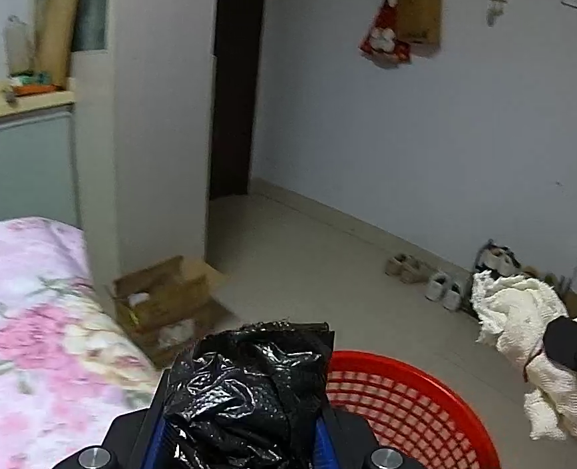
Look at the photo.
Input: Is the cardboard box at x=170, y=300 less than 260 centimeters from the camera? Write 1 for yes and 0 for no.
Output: 1
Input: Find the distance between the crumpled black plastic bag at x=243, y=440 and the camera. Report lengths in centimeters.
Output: About 9 centimeters.
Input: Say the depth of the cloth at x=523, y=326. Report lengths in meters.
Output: About 0.16 meters.
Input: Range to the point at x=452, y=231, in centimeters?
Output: About 189 centimeters.
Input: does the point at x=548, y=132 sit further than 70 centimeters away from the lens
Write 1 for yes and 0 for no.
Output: 1
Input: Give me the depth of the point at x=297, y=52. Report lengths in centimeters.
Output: About 217 centimeters.
